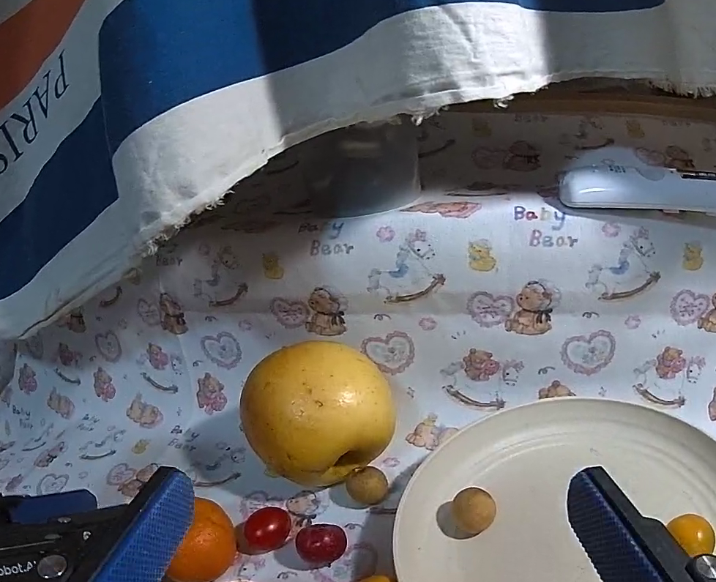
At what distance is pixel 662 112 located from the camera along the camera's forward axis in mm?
302

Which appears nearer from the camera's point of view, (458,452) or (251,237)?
(458,452)

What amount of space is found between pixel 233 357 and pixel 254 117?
0.193 m

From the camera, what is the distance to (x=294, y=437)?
0.222 meters

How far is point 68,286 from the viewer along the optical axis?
0.905 feet

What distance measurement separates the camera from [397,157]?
277 millimetres

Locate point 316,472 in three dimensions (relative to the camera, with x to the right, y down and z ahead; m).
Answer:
(-0.023, 0.098, 0.229)

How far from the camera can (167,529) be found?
88mm

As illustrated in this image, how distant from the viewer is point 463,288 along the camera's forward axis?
263mm

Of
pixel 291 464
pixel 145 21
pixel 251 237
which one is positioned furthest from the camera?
pixel 251 237

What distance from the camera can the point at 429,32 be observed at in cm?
16.8

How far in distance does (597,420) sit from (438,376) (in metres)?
0.110

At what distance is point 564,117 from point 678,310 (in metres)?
0.187

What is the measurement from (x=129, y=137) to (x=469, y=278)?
7.76 inches

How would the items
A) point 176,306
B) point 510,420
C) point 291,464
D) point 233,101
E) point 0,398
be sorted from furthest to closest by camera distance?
point 0,398 → point 176,306 → point 510,420 → point 291,464 → point 233,101

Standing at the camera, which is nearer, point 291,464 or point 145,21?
point 145,21

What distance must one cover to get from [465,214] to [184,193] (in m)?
0.155

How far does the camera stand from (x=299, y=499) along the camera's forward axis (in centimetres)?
25.3

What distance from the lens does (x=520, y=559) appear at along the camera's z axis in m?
0.178

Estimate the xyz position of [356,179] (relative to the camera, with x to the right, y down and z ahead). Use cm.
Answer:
(-0.1, -7.0, 27.5)

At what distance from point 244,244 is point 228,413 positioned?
14.0 centimetres

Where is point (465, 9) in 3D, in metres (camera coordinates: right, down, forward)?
(0.044, -0.123, 0.163)

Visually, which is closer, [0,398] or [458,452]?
[458,452]
